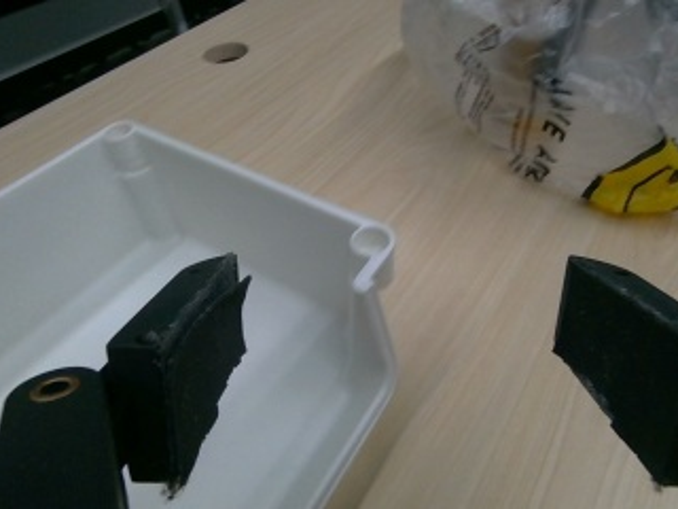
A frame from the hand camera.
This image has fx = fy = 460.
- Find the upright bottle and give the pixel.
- This image doesn't seem to have an upright bottle in it.
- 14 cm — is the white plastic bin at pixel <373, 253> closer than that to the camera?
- no
